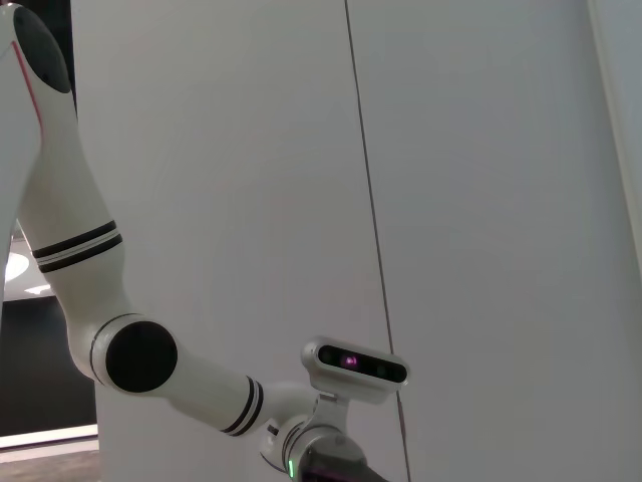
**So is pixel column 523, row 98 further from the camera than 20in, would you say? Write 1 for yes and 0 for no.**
1

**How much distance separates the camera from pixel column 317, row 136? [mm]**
It's 808mm away.

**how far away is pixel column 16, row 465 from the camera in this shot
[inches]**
143.0in from the camera.

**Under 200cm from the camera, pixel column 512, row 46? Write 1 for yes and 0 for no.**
1

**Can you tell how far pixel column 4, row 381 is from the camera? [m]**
The depth is 3.438m.

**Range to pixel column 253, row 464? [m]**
Looks like 0.743m.

